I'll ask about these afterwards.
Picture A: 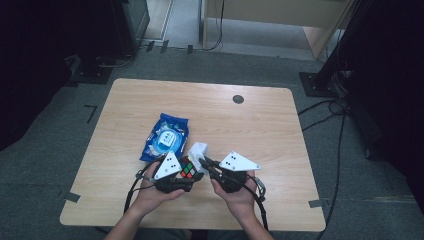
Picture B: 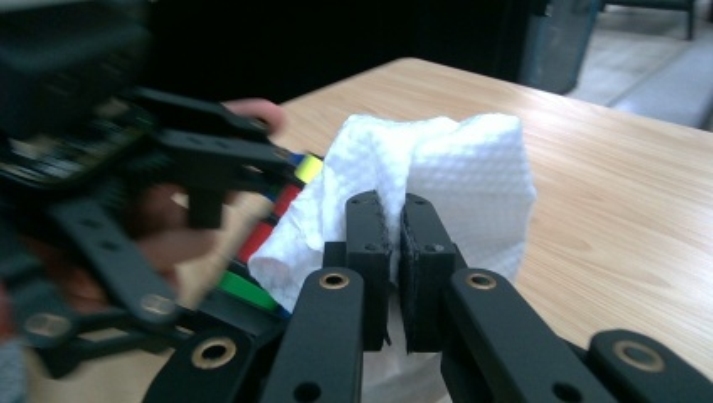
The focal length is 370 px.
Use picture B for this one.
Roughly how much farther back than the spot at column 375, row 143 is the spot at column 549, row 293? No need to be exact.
About 6 in

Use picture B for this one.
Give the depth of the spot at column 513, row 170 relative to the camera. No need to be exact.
About 4 in

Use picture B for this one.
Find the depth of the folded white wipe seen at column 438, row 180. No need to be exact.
About 4 in

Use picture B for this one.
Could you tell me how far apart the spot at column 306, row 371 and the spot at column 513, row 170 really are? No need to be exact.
About 3 in

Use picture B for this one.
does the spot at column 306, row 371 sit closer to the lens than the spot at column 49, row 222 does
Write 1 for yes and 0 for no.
1

